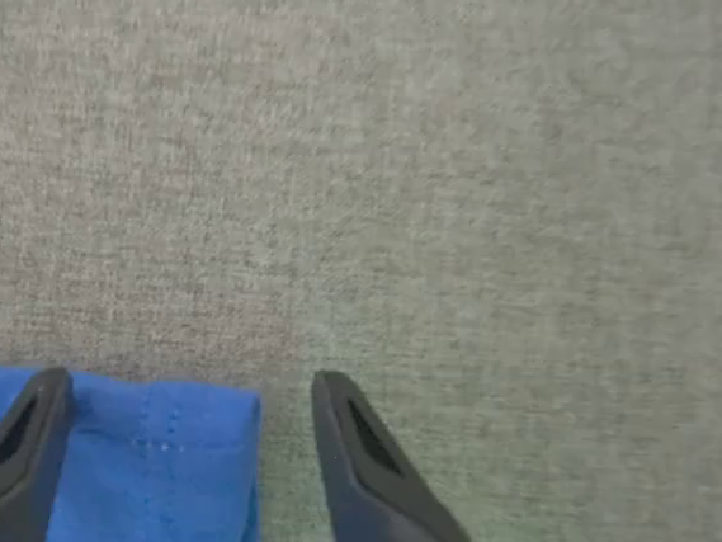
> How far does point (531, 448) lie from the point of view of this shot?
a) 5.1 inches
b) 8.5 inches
a) 5.1 inches
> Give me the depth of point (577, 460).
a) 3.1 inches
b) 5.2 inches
b) 5.2 inches
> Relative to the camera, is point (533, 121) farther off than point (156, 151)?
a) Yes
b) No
a) Yes
